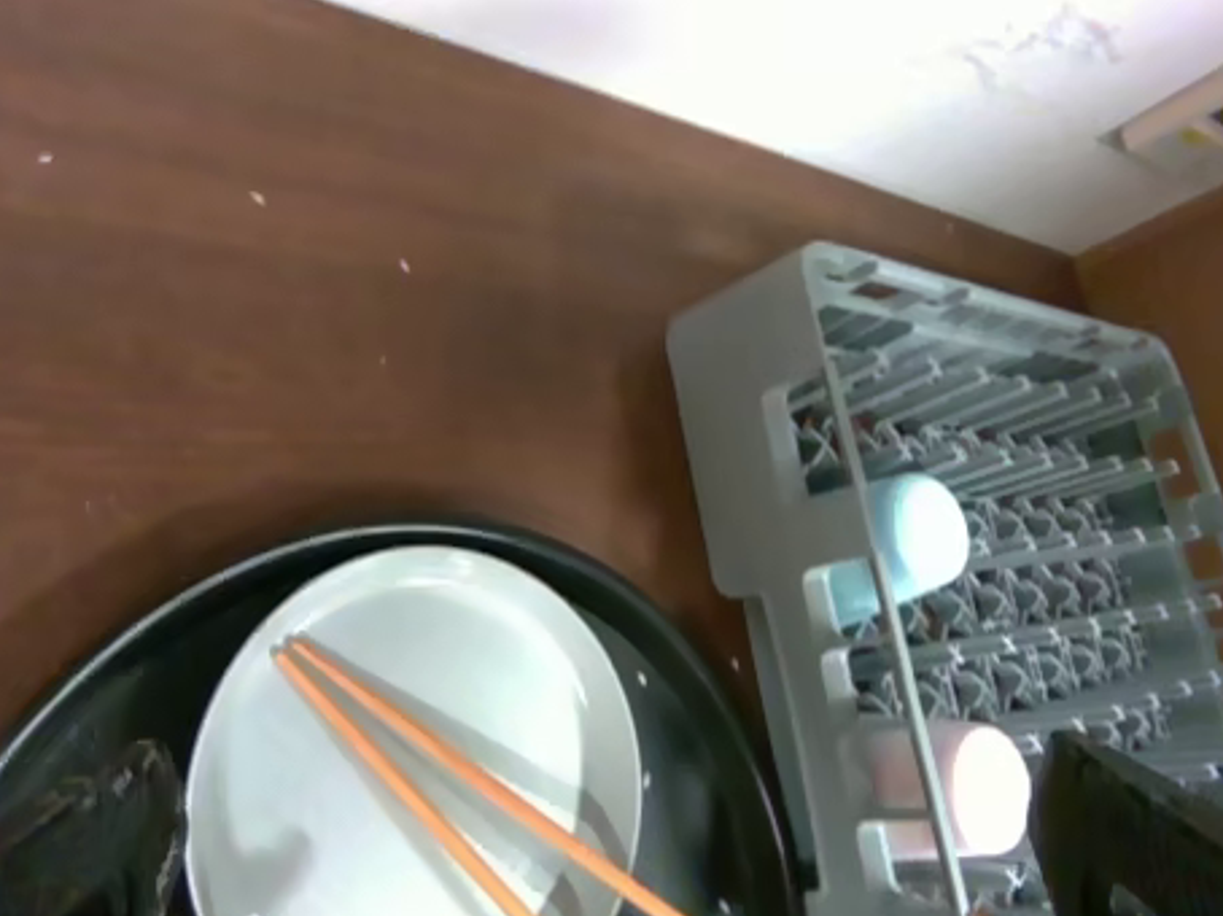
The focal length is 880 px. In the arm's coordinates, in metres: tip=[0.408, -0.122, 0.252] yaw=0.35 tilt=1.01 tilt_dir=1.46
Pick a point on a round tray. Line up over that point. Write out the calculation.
Round tray: pixel (715, 852)
Where the gripper would land: (156, 818)
Offset right in the picture ~ 0.253 m
Offset up in the picture ~ -0.008 m
Picture right, in the arm's axes = (cos(yaw), sin(yaw)) = (cos(0.35), sin(0.35)) = (0.939, 0.343)
Picture up, in the arm's axes = (-sin(yaw), cos(yaw)) = (-0.343, 0.939)
Move = offset right * picture right + offset up * picture up = 0.253 * (0.939, 0.343) + (-0.008) * (-0.343, 0.939) = (0.240, 0.079) m
New position = tip + move = (0.408, -0.122) + (0.240, 0.079) = (0.648, -0.043) m
Length of the move = sqrt(0.240**2 + 0.079**2) = 0.253 m
Already lined up (within 0.02 m)? 0.253 >= 0.02, so no
